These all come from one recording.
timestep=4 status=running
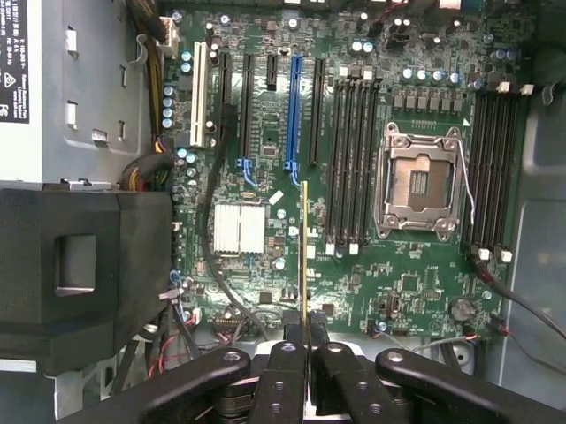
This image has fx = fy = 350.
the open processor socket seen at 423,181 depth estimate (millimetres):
309
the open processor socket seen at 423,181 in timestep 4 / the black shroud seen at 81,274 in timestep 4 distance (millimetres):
271
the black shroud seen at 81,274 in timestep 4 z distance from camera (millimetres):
187
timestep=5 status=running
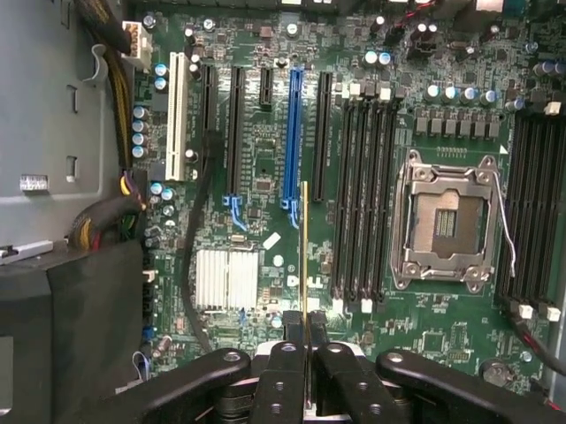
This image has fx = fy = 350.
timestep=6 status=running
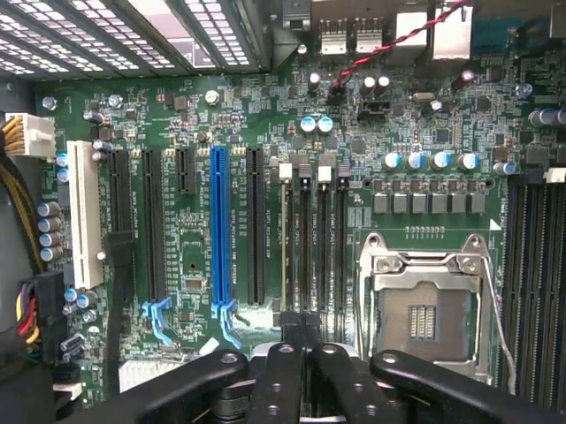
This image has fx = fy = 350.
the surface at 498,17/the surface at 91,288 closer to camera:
surface at 498,17
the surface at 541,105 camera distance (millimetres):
186
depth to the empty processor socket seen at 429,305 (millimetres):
197
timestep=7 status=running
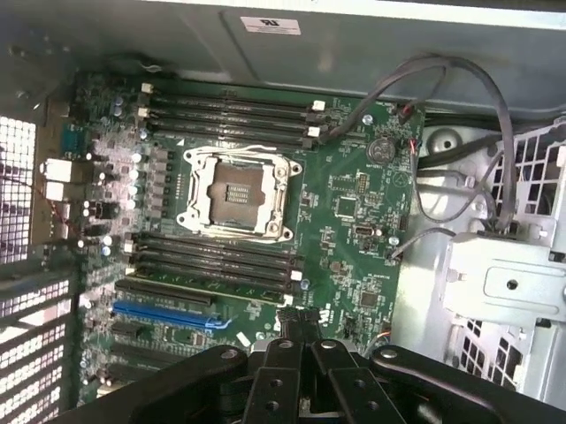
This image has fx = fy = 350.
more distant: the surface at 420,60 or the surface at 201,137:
surface at 201,137
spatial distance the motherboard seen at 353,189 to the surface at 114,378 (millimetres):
277
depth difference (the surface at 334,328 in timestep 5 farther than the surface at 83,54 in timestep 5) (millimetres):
66
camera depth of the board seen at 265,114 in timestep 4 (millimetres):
305
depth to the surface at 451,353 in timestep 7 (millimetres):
295
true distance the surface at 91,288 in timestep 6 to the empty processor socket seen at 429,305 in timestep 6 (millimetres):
196
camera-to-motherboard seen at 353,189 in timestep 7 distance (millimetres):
287
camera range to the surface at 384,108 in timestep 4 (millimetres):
304
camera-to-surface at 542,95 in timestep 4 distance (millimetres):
288
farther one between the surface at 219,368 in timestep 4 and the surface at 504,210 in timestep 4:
surface at 504,210 in timestep 4
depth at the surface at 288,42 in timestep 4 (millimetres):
300
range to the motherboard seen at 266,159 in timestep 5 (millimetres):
251
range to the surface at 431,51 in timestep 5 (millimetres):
233
